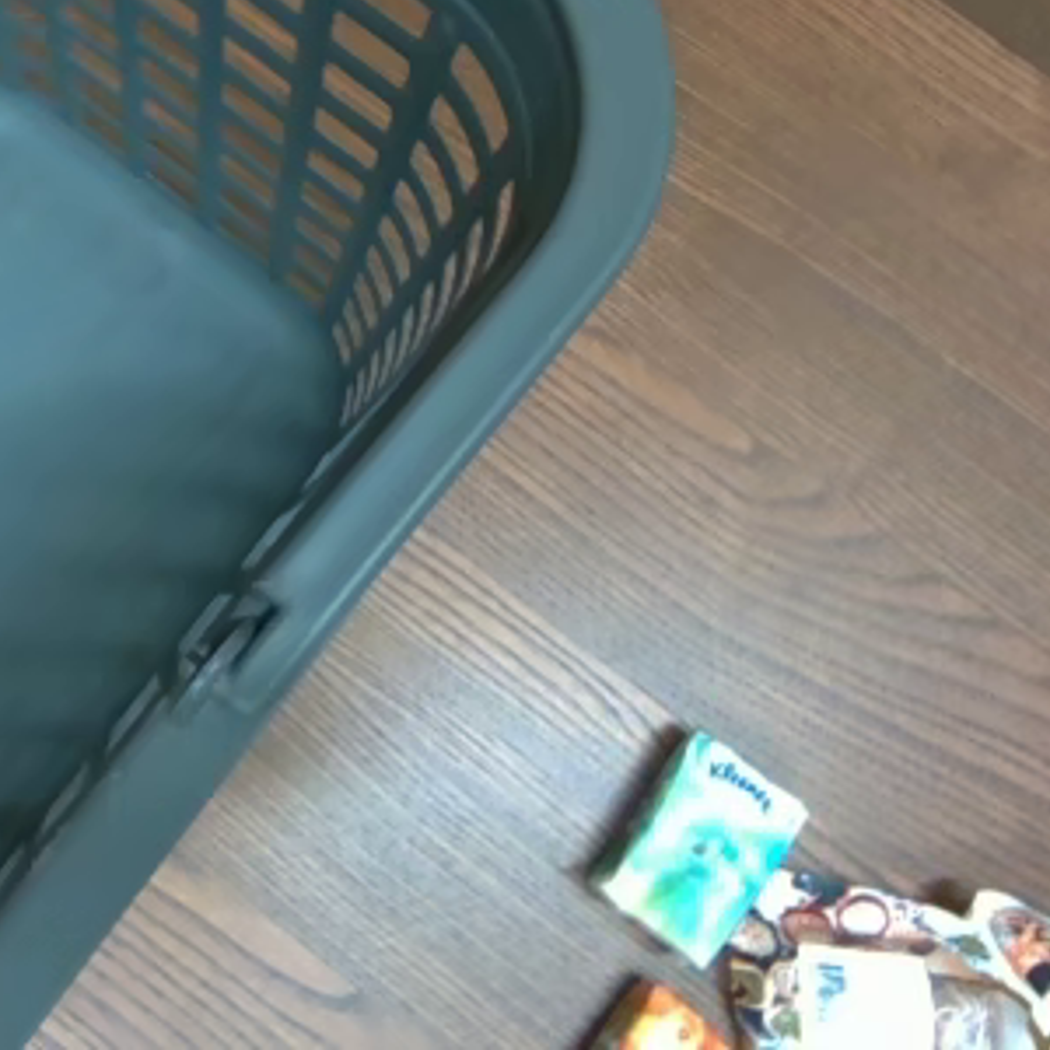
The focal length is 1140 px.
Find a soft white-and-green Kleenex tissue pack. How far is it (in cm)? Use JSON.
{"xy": [719, 820], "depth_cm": 44.8}
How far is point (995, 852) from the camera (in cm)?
47.9
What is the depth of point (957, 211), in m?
0.546
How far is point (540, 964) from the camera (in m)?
0.451
